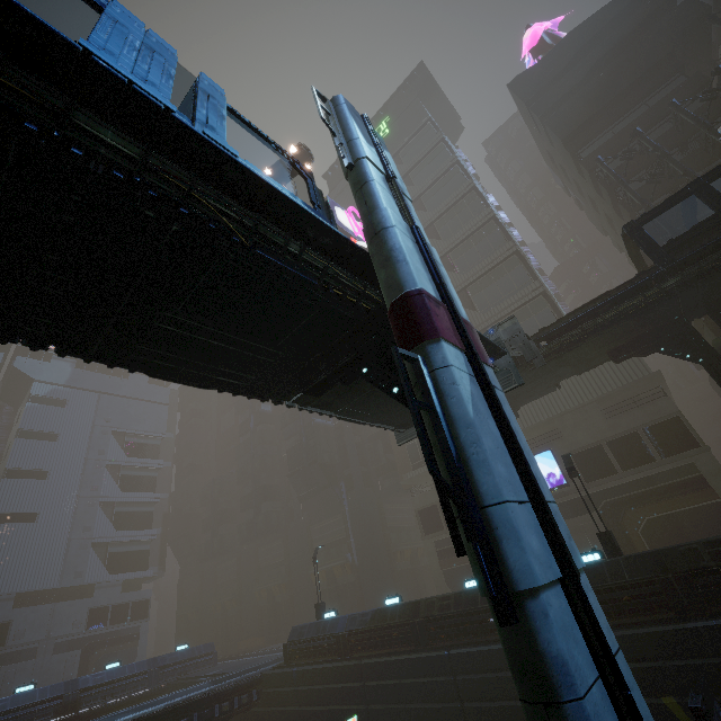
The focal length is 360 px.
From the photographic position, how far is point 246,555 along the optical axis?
179ft

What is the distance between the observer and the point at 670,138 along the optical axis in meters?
27.5

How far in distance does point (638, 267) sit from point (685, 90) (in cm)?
1889

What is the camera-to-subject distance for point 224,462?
215 feet

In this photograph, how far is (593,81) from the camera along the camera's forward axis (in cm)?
3212

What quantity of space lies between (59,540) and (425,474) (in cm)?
5311

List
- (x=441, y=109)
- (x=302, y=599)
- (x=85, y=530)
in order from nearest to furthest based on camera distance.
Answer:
(x=302, y=599), (x=85, y=530), (x=441, y=109)

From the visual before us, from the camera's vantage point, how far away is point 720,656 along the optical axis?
38.7ft

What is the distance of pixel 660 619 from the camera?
13.1 m

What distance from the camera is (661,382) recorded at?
93.2 feet

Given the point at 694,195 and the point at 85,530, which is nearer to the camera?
the point at 694,195

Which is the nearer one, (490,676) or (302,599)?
(490,676)

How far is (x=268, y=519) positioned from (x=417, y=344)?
4953 centimetres

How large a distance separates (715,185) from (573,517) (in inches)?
1012

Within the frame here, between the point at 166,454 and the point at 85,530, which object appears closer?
the point at 85,530

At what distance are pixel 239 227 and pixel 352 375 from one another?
12.5 feet

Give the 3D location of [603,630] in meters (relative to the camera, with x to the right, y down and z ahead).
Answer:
(3.11, 3.46, 4.62)

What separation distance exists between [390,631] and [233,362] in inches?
774

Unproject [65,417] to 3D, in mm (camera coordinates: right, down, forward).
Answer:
(-48444, 9355, 59281)

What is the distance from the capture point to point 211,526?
5691 cm

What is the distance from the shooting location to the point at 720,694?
11570mm

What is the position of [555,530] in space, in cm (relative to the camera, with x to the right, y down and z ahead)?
(256, 222, 473)

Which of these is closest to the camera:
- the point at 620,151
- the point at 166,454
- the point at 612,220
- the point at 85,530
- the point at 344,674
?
the point at 344,674
